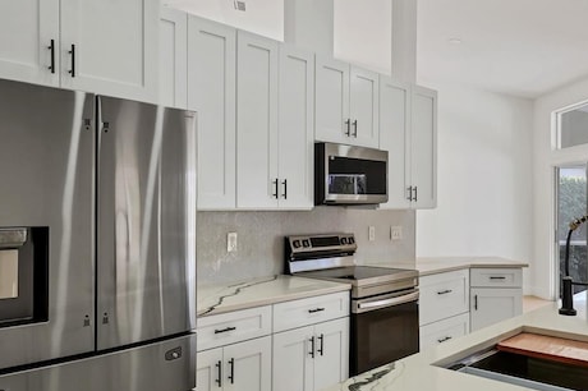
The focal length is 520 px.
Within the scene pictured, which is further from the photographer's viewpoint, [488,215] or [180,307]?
[488,215]

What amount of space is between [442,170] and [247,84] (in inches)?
192

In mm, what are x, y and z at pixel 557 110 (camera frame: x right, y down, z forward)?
(3864, -1244, 7631)

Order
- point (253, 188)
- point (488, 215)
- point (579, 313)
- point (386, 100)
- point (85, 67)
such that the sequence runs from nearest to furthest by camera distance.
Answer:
point (85, 67) < point (579, 313) < point (253, 188) < point (386, 100) < point (488, 215)

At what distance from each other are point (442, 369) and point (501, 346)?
0.52m

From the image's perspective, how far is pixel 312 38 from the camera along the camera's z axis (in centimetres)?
347

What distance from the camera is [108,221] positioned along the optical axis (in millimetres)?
1816

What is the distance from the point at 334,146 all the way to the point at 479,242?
4.97m

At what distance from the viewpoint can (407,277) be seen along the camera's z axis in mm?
3419

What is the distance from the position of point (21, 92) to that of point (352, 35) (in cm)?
431

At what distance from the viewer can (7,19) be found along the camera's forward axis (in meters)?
1.76

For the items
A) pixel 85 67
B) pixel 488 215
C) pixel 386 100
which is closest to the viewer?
pixel 85 67

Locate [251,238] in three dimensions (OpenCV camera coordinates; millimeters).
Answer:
(-271, 271, 3296)

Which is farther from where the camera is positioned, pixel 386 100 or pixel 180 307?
pixel 386 100

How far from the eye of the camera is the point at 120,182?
73.1 inches

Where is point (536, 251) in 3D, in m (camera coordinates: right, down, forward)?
(3.74, 0.86, 8.04)

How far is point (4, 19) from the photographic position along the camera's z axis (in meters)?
1.75

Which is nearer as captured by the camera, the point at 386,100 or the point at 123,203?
the point at 123,203

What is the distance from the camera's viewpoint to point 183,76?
8.53ft

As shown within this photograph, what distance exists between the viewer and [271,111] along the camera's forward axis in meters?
3.02

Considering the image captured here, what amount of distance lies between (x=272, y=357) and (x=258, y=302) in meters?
0.31

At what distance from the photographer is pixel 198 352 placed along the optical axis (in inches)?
89.2

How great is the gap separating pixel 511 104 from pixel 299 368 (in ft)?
21.7
